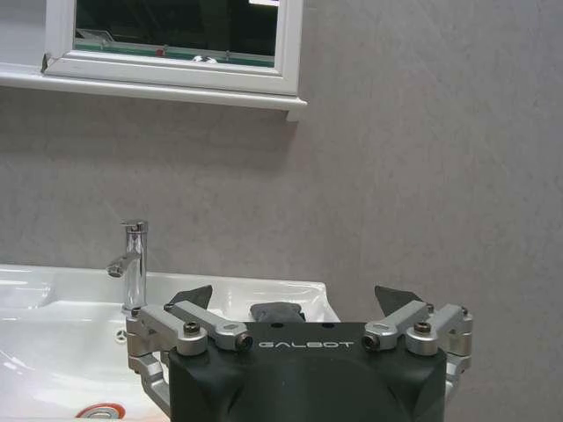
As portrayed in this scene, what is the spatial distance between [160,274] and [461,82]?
2.640 feet

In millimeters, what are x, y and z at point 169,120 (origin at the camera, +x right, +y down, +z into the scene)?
(-235, -202, 744)

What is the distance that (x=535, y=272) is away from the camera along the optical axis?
0.80 metres

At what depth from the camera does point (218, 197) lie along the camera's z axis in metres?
0.76

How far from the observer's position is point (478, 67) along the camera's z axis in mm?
773

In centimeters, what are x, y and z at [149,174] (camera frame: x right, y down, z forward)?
(-27.9, -8.5, 74.6)

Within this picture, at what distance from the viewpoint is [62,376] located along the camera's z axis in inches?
23.67

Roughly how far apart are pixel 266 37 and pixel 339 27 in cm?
19.3

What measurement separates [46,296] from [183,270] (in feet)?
0.91

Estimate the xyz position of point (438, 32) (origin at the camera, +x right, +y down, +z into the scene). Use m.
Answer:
(0.367, -0.411, 0.766)

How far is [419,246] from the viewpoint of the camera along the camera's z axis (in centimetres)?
78.7

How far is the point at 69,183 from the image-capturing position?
73.7 cm

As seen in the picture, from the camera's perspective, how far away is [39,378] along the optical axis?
23.26 inches

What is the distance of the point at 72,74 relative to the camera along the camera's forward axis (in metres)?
0.62

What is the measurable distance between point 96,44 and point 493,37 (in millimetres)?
858

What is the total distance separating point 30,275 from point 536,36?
4.072 feet

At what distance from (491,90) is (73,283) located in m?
1.02

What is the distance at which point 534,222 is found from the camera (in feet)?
2.61
